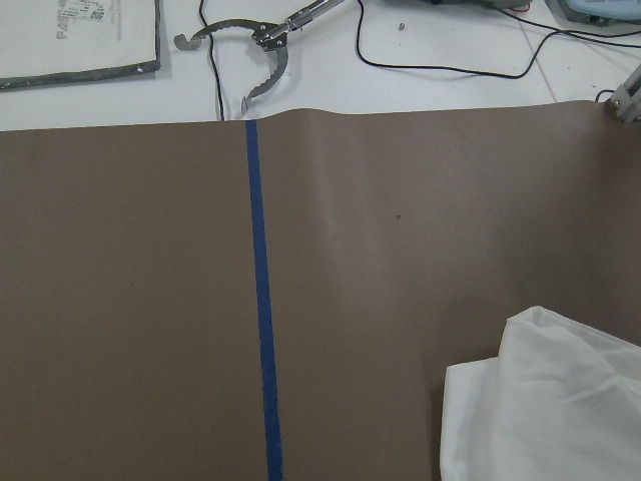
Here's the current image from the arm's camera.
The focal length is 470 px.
distance camera point (392, 106)
Approximately 60.2 centimeters
distance camera point (409, 461)
Approximately 31.5 centimeters
distance camera point (155, 226)
Approximately 38.3 centimeters
distance camera point (569, 215)
Approximately 41.6 centimeters
distance camera point (439, 67)
Approximately 64.0 centimeters
distance camera point (280, 287)
Approximately 36.6 centimeters
What's the depth to point (385, 465)?
Approximately 31.3 centimeters
